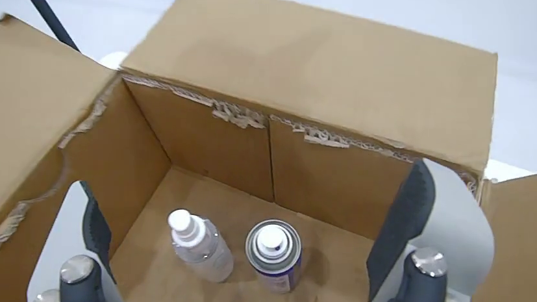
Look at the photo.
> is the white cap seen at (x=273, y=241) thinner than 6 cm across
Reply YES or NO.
YES
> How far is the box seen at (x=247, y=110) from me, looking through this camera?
In this image, the depth of the box seen at (x=247, y=110) is roughly 25.3 cm.
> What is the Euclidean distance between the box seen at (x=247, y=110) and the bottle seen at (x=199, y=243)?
Measured point to point, the box seen at (x=247, y=110) and the bottle seen at (x=199, y=243) are 11.0 cm apart.
